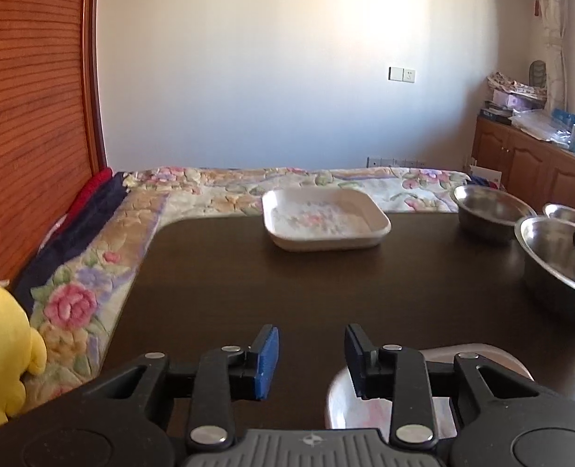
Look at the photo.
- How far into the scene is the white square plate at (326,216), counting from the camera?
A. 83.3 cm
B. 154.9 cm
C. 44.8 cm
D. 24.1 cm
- C
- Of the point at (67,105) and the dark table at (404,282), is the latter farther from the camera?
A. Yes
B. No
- B
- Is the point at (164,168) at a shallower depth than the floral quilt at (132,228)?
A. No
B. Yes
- A
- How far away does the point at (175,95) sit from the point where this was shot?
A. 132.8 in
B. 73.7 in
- B
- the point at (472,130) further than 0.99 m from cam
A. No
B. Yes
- B
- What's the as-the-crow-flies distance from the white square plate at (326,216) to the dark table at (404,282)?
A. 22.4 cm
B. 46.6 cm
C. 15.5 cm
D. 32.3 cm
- C
